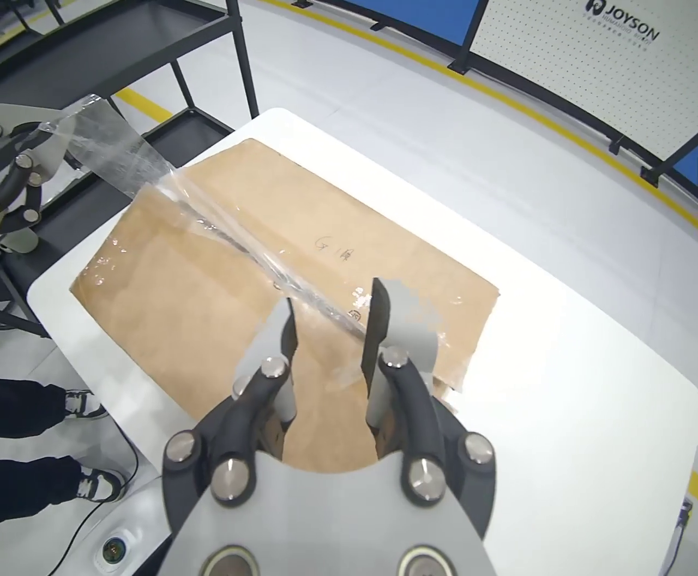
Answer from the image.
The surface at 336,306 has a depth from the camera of 20.2 cm.
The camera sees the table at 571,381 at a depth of 37.1 cm.
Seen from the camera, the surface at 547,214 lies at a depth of 133.8 cm.
